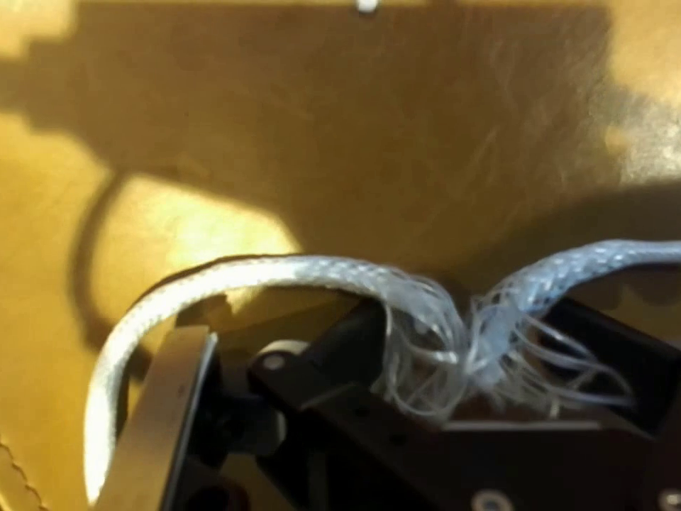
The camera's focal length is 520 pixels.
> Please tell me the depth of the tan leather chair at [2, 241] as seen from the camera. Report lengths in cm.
About 13.4 cm.
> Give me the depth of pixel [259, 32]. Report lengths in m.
Estimated at 0.130 m.
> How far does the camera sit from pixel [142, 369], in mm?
Looks like 145 mm.
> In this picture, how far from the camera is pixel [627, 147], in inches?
The depth is 5.7 in.
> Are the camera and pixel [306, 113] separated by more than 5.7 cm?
yes
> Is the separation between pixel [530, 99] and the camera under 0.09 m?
no
